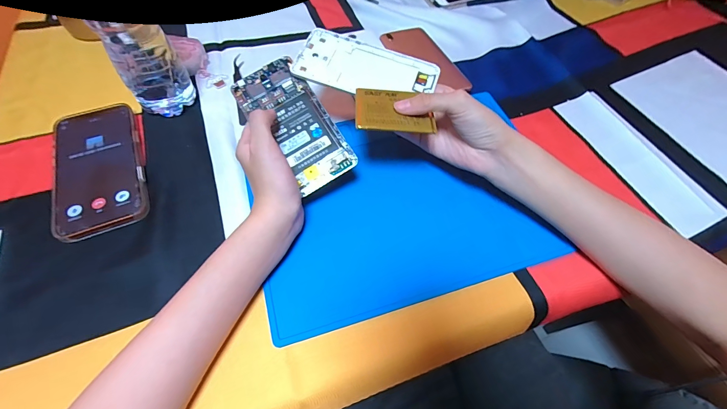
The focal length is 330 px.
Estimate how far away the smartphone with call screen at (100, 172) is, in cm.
35.0
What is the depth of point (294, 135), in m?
0.32
